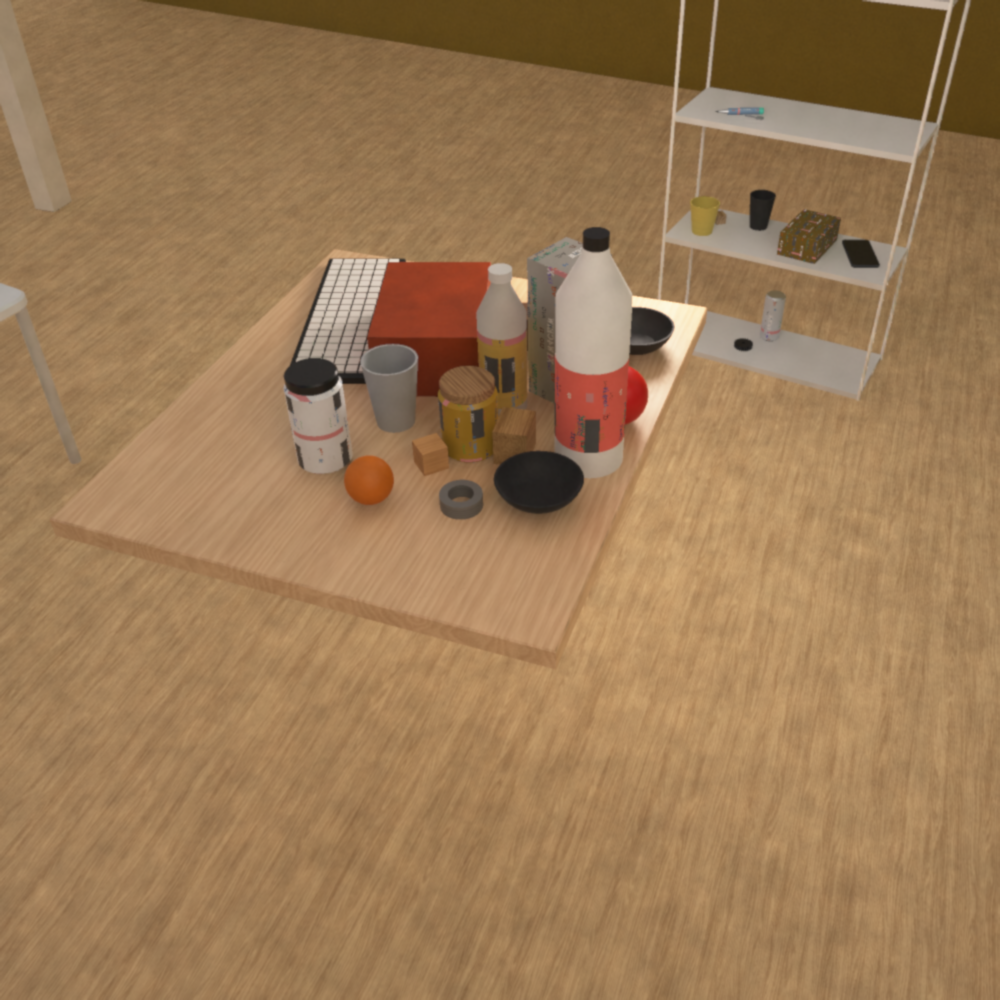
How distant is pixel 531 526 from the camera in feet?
4.09

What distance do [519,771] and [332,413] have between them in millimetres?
862

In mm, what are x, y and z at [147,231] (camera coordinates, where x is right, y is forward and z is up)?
(-1205, 3566, 918)

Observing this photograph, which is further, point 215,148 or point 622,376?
point 215,148

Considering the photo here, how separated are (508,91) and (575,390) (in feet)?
12.05

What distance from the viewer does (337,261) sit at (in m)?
1.74

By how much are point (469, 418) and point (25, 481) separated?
1669 mm

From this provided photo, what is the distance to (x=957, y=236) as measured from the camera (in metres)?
3.38

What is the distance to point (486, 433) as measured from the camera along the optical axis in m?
1.31

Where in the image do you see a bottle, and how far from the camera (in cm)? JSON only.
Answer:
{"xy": [504, 338], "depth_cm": 133.5}

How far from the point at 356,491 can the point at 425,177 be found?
285.6 centimetres

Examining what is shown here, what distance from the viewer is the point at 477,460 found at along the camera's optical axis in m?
1.33

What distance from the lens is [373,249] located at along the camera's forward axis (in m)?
3.42

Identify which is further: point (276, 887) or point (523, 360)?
point (276, 887)

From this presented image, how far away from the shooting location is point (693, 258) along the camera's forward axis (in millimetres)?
3311

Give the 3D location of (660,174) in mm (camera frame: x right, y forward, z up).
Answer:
(586, 3811, 1189)

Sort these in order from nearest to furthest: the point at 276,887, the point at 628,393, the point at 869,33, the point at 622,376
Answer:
1. the point at 622,376
2. the point at 628,393
3. the point at 276,887
4. the point at 869,33

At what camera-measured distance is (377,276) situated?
5.565 ft

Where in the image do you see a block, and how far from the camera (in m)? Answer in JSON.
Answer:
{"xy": [513, 433], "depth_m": 1.303}
